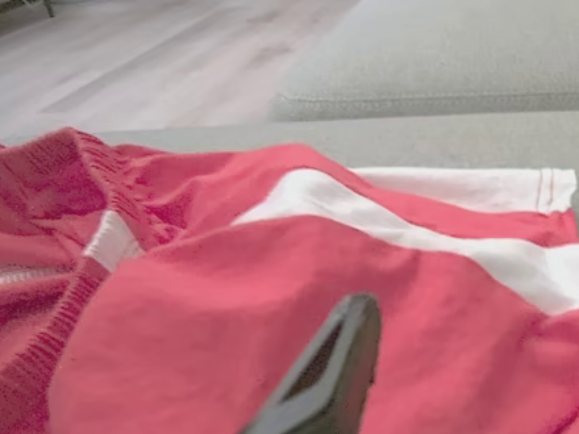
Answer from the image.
Looking at this photo, what's the depth of the spot at (x=79, y=270) in inches? Leave out the unit.
Answer: 9.9
Say the depth of the spot at (x=192, y=111). Use inches. Leave out the unit.
Answer: 70.9
How much distance lies between the spot at (x=192, y=111) and the spot at (x=421, y=329), point to point in inches? Leave out the unit.
Answer: 65.5
Find the distance between the spot at (x=228, y=370) and the spot at (x=38, y=375). Use inches. Leave out the unit.
Answer: 2.8
Tell me the distance from the viewpoint to the spot at (x=228, y=370). Use inches. Leave out the unit.
Answer: 7.4
